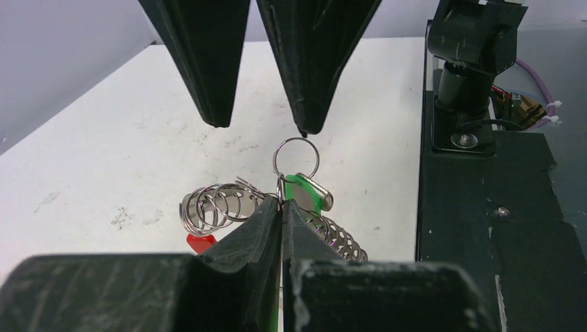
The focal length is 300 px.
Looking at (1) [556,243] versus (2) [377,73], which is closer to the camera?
(1) [556,243]

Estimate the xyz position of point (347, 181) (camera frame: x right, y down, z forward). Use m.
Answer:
(0.068, 0.014, 0.364)

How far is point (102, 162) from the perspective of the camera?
18.65 inches

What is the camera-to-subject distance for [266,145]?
0.44 m

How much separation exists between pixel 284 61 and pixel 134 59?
81.1 centimetres

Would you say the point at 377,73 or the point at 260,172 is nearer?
the point at 260,172

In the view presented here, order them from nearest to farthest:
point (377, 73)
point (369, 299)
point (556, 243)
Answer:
point (369, 299), point (556, 243), point (377, 73)

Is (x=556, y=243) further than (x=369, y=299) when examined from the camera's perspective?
Yes

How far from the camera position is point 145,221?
37.0 centimetres

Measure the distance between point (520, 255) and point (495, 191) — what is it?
2.99 inches

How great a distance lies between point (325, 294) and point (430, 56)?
61.1cm

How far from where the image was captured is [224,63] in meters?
0.15

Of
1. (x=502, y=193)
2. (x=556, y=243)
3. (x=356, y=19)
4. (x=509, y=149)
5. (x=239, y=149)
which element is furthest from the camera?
(x=239, y=149)

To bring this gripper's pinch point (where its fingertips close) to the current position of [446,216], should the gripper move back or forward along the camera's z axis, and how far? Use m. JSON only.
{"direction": "forward", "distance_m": 0.159}

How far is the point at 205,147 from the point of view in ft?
1.50

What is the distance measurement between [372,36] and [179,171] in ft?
1.71

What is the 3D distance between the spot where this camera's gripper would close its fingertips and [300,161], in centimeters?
25.4

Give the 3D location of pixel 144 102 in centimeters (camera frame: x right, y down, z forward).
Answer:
(-29.5, -13.5, 59.5)

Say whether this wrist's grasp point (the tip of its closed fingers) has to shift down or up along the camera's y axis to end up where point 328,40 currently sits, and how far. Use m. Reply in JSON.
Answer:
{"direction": "up", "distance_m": 0.066}

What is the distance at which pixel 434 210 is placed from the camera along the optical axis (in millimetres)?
316

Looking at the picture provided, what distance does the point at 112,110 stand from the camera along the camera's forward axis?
591mm

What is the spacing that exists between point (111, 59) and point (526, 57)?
2.925ft

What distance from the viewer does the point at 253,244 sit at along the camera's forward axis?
0.284 feet

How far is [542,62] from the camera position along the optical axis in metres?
0.47

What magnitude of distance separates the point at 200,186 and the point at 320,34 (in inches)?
12.87

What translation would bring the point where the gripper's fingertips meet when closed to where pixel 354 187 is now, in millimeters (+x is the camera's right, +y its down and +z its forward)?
(80, 5, 207)

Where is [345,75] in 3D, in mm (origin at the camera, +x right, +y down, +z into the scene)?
(98, -172, 543)
